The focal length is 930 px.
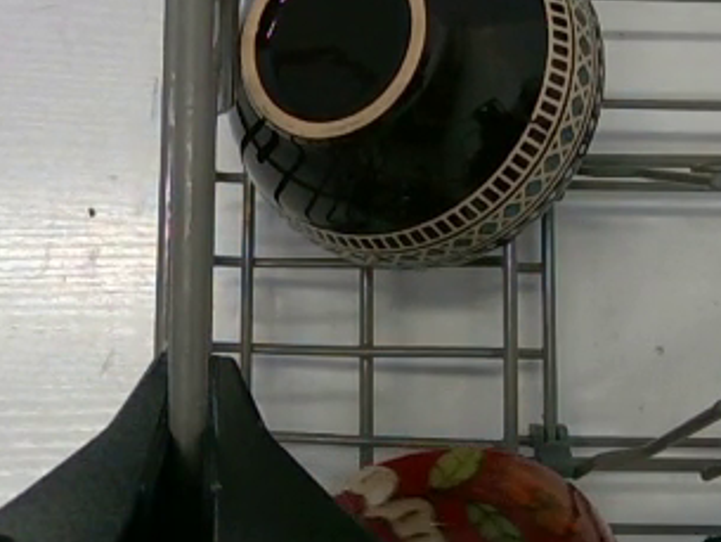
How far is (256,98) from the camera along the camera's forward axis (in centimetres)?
23.9

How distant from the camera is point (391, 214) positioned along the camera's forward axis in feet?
0.800

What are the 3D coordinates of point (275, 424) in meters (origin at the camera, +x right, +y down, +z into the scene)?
(-0.032, 0.057, 0.343)

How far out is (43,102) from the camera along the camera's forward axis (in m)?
0.339

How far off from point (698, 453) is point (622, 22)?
16.2 centimetres

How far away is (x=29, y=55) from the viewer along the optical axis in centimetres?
34.0

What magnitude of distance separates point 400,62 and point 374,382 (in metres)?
0.152

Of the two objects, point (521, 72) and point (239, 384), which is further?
point (521, 72)

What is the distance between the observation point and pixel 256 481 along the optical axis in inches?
3.60

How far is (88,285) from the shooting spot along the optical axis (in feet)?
1.100

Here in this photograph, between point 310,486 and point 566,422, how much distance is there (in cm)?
27.5

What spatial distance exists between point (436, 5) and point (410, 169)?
40 mm

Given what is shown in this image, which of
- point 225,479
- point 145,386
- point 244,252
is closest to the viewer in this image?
point 225,479

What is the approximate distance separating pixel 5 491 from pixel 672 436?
0.237 metres

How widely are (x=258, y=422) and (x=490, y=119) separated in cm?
14.2

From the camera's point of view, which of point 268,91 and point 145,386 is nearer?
point 145,386

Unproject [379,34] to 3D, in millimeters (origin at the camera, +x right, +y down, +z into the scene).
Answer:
(4, -58, 228)

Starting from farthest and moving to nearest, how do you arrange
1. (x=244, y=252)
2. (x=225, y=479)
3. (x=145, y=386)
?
1. (x=244, y=252)
2. (x=145, y=386)
3. (x=225, y=479)

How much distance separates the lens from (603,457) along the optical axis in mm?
343

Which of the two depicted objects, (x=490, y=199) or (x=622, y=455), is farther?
(x=622, y=455)

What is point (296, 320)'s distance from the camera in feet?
1.128

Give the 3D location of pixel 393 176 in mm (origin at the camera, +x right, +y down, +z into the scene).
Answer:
(8, -24, 238)

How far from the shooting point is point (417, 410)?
34.9 centimetres
